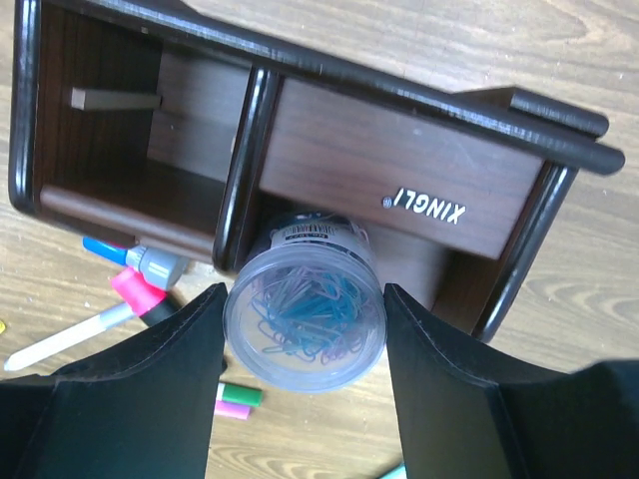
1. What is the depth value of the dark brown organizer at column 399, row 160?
The dark brown organizer at column 399, row 160 appears at a camera distance of 13cm.
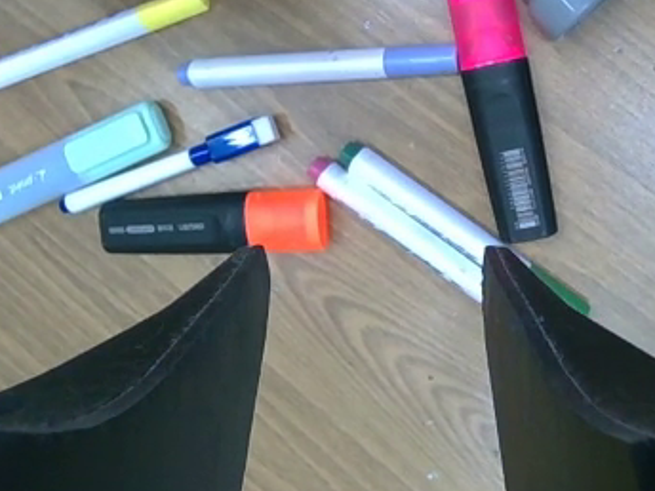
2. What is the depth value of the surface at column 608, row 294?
The surface at column 608, row 294 appears at a camera distance of 31cm.
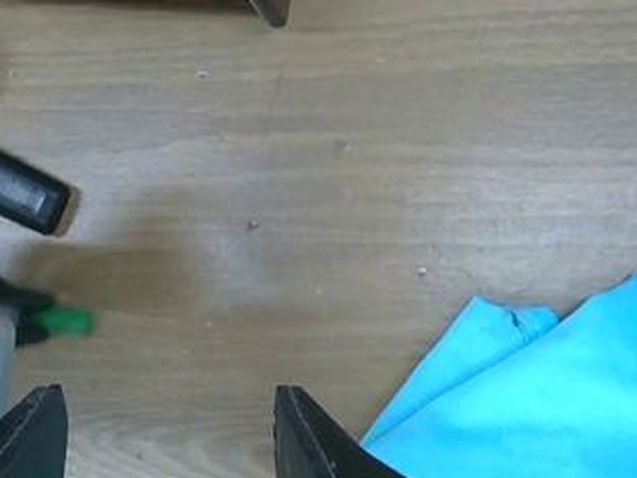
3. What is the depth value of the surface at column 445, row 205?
The surface at column 445, row 205 appears at a camera distance of 33cm.
